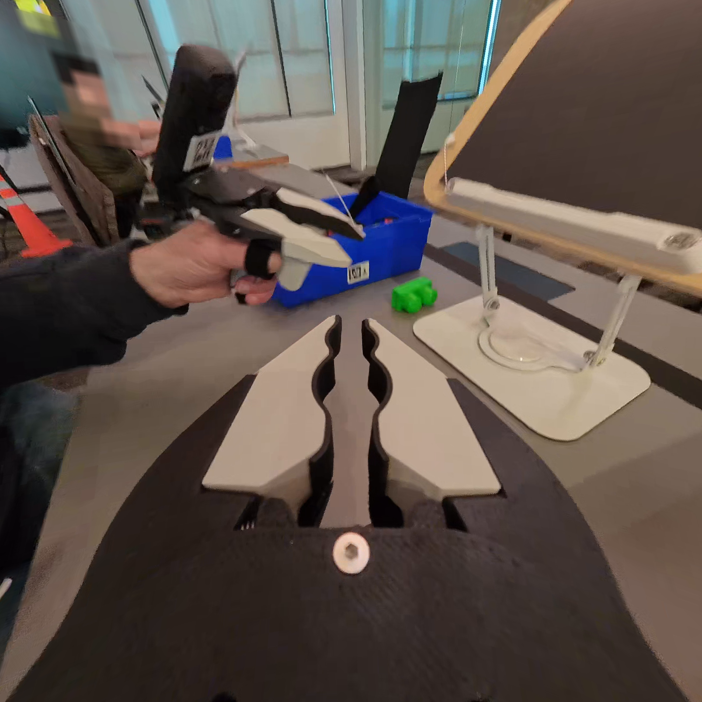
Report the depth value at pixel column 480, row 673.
The depth is 3.8 centimeters.
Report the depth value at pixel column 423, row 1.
The depth is 408.0 centimeters.
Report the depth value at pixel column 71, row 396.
The depth is 38.9 centimeters.
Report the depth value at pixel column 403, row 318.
The depth is 44.2 centimeters.
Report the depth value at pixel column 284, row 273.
The depth is 26.8 centimeters.
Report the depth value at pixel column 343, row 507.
The depth is 24.2 centimeters.
